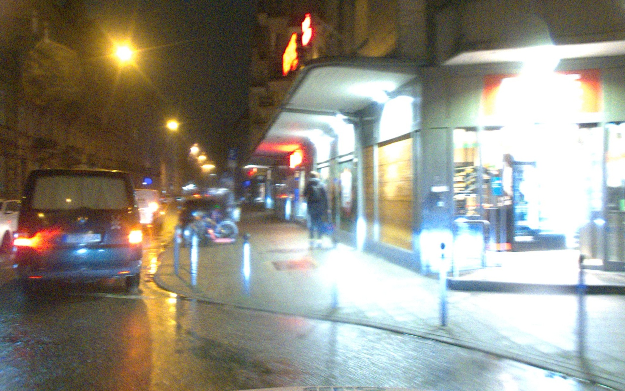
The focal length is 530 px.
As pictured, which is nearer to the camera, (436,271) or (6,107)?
(436,271)

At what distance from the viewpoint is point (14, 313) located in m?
7.08

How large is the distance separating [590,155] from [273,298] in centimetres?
642

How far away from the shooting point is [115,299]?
314 inches

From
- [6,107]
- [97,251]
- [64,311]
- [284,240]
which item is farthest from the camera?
[6,107]

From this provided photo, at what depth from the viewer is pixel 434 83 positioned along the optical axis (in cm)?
910

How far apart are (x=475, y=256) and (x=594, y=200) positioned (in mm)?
2079

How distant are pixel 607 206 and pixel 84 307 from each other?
821cm

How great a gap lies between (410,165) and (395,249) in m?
1.85

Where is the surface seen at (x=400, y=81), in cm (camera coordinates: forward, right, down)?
(982, 155, -196)

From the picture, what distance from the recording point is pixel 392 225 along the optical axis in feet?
36.3

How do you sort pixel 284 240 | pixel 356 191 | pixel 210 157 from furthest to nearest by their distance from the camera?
1. pixel 210 157
2. pixel 284 240
3. pixel 356 191

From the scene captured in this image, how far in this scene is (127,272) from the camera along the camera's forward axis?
7981mm

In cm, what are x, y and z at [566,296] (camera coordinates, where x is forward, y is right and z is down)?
(739, 351, 140)

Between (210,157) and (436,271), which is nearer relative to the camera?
(436,271)

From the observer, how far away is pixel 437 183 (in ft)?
29.8

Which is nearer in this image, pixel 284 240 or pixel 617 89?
pixel 617 89

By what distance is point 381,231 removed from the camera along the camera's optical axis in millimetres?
11722

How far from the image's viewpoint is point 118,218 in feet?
26.1

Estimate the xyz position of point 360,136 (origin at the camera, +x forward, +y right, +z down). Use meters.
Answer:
(13.17, 1.08, -1.34)

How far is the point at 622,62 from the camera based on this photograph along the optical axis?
837cm

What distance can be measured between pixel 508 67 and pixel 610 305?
3939 mm

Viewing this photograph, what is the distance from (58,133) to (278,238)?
30.8m
